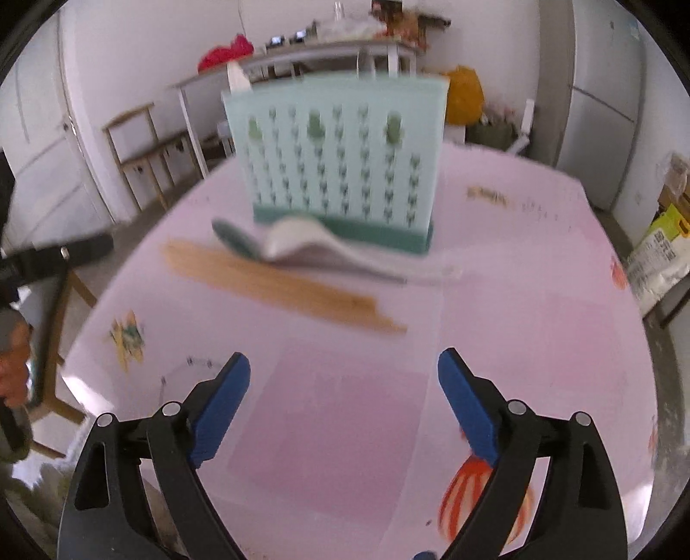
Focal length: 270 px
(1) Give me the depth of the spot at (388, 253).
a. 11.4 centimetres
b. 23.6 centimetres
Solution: b
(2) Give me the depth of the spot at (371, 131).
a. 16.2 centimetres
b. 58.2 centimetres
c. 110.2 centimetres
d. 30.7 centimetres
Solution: a
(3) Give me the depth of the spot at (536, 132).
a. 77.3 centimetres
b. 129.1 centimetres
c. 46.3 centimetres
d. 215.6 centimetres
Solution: b
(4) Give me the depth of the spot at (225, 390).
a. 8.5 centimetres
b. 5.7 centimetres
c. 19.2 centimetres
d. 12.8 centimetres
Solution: a
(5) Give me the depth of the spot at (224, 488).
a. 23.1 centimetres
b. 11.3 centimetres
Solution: b
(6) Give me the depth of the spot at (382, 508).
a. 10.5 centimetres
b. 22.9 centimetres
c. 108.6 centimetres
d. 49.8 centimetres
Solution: a
